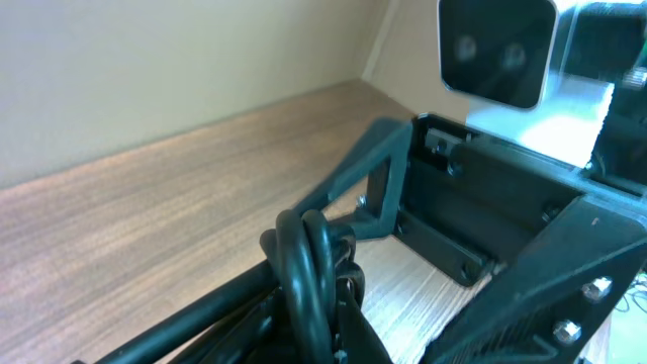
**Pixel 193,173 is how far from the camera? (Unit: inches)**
Approx. 22.5 inches.

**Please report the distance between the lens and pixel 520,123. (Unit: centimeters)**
Approx. 13.6 centimeters.

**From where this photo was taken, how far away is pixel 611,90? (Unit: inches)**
Approx. 4.3 inches.

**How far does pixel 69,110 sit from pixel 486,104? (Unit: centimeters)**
Approx. 54.7 centimeters.

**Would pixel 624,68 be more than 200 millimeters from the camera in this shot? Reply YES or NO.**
NO.

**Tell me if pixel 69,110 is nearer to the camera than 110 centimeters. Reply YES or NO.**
YES.

